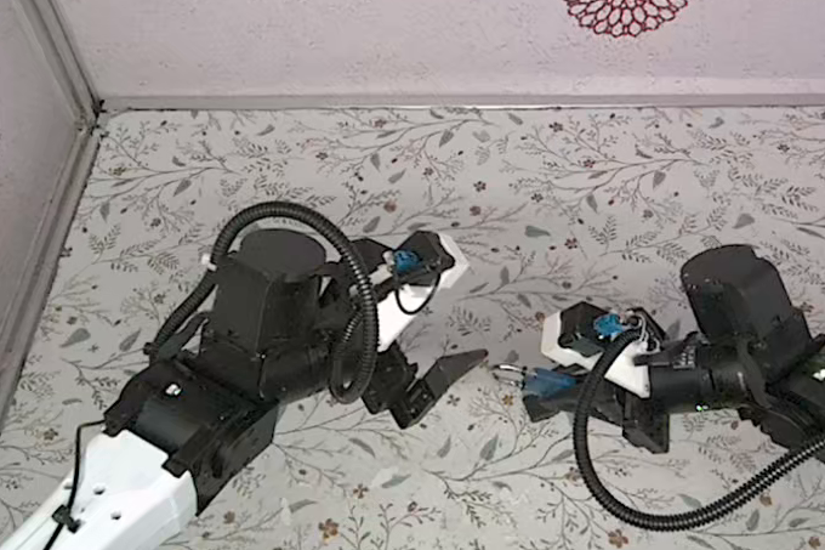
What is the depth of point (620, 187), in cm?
115.1
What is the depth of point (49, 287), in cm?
105.7
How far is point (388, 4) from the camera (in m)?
1.157
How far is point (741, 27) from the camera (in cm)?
120.0
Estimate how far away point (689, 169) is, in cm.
117.1
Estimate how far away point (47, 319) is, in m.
1.020
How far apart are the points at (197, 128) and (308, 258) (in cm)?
69.0
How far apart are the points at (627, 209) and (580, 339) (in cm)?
50.1
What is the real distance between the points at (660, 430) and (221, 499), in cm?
45.0
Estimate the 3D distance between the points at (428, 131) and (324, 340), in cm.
60.3
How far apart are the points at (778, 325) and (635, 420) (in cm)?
12.9
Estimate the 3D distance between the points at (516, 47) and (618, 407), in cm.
63.4
